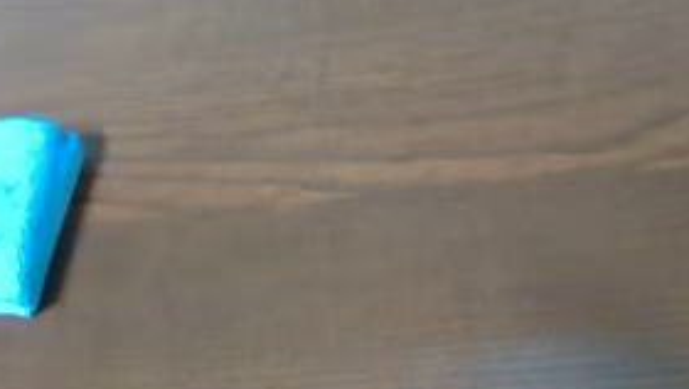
the spot at pixel (188, 144) depth (centimetres): 46.2
distance to the spot at pixel (345, 129) minus distance to the spot at pixel (626, 269) (centimetres): 9.8
viewer distance to the spot at pixel (505, 284) (centimetres): 35.1
sensor-to-spot at pixel (653, 340) distance (centimetres): 31.5
